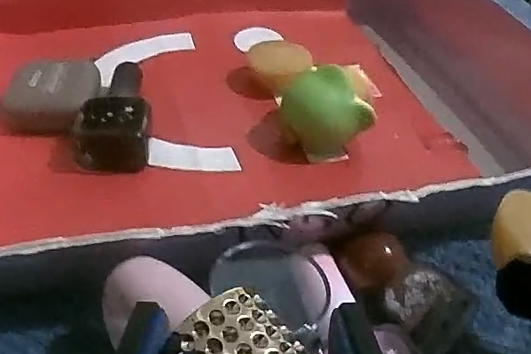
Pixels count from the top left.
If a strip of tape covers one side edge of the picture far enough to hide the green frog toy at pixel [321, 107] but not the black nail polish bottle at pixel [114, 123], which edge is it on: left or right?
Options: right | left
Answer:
right
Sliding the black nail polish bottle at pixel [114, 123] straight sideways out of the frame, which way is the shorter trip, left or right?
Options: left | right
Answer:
left
